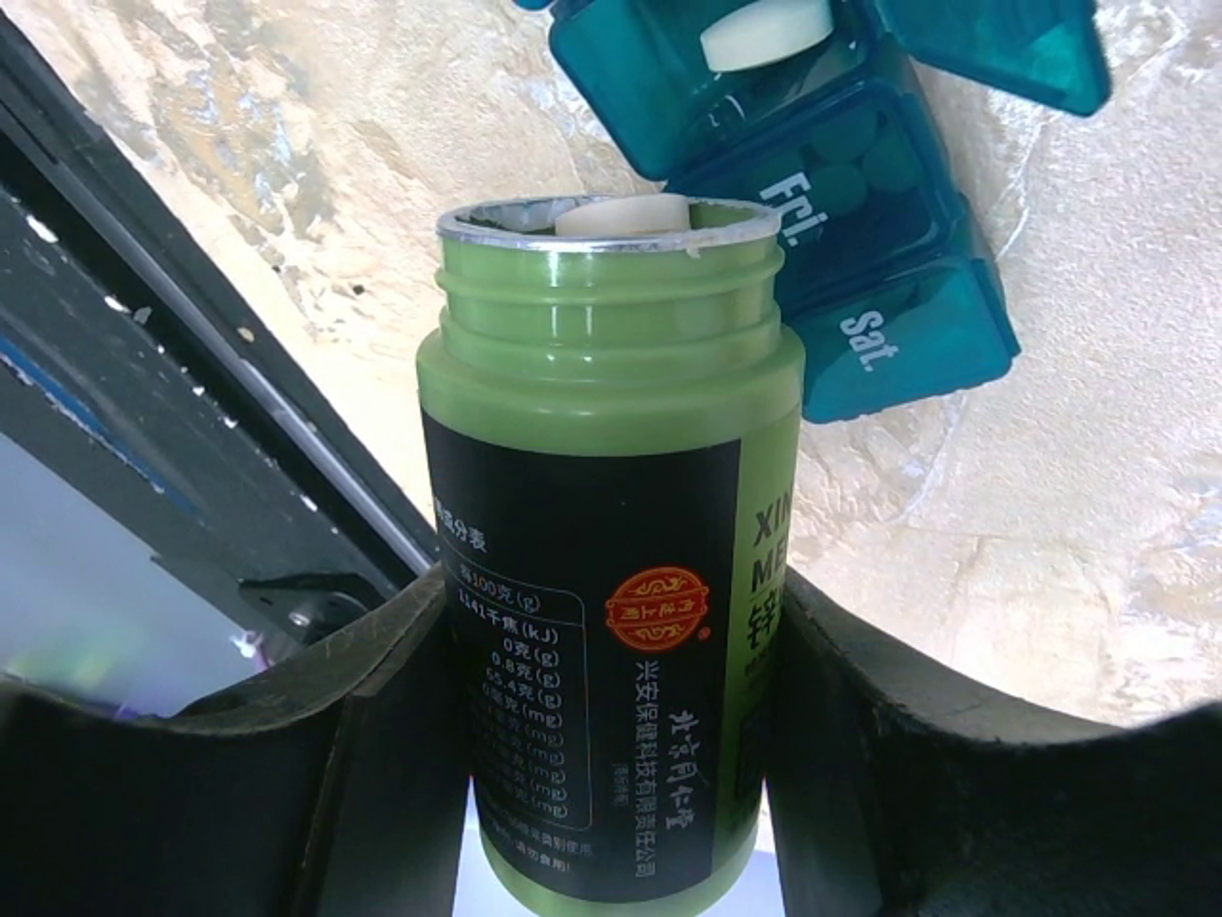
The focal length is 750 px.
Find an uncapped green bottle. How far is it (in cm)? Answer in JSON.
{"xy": [611, 575], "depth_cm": 8.8}
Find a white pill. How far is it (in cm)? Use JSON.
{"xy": [764, 31], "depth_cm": 10.7}
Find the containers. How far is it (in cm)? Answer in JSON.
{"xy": [869, 213], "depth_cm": 11.0}
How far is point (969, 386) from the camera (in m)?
0.130
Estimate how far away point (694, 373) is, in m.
0.082
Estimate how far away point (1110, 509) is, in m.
0.176
